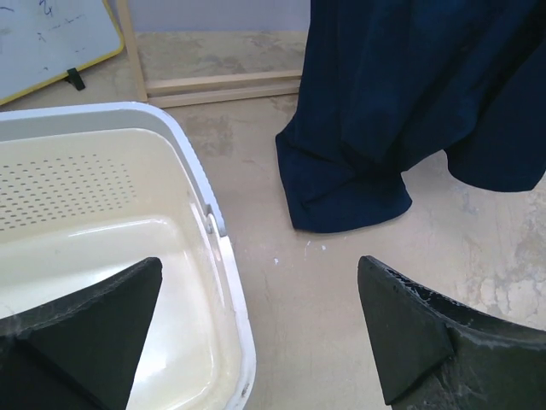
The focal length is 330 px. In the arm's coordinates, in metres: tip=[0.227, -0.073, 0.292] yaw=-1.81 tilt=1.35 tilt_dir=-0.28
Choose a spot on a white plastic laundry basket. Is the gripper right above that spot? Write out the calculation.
White plastic laundry basket: pixel (105, 188)
Going straight down, the gripper lands at: (242, 307)
Gap right in the picture ≈ -0.145 m
Gap up in the picture ≈ 0.142 m
Picture right, in the arm's axes = (cos(yaw), sin(yaw)) = (cos(-1.81), sin(-1.81)) = (-0.237, -0.972)
Picture up, in the arm's axes = (-sin(yaw), cos(yaw)) = (0.972, -0.237)
Move = gap right × picture right + gap up × picture up = -0.145 × (-0.237, -0.972) + 0.142 × (0.972, -0.237) = (0.172, 0.107) m
New position = tip + move = (0.227, -0.073) + (0.172, 0.107) = (0.399, 0.034) m
Length of the move = √(0.172² + 0.107²) = 0.203 m
Lined up (within 0.02 m)? 0.203 ≥ 0.02, so no
